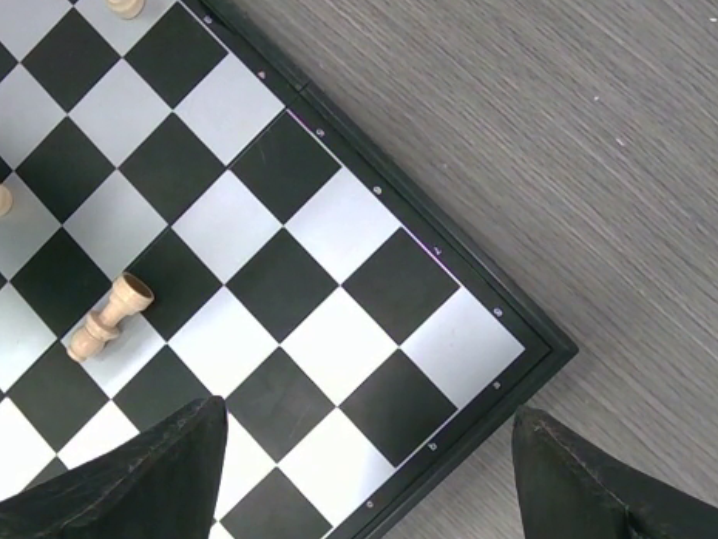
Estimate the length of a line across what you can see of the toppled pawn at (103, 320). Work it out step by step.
Real span: about 4.5 cm
Edge pixels: (69, 355), (141, 283)
Span in the image = sqrt((141 - 69)^2 + (355 - 283)^2) = 102 px
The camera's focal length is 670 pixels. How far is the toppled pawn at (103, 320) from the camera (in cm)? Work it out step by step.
Distance = focal length * real span / span in the image = 670 * 4.5 / 102 = 29.6 cm
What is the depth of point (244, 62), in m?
0.288
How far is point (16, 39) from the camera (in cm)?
30.3
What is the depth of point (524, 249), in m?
0.290
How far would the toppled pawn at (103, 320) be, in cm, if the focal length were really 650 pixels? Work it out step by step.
Distance = focal length * real span / span in the image = 650 * 4.5 / 102 = 28.7 cm
